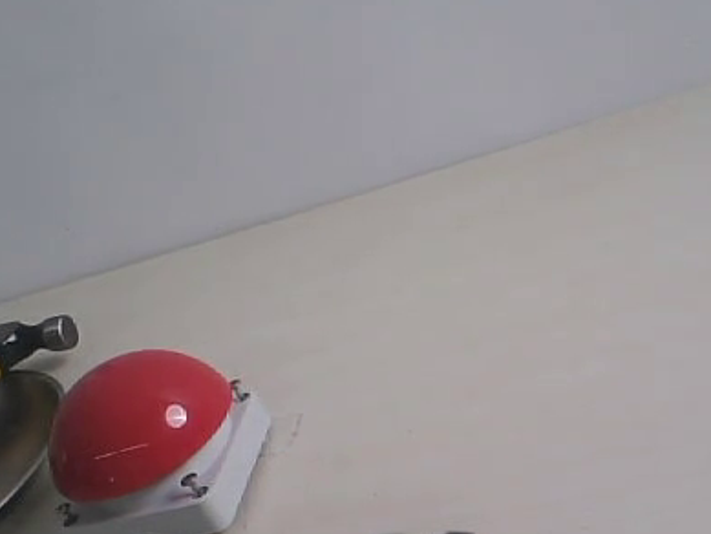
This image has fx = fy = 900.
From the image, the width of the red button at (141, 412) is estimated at 9.0 cm.
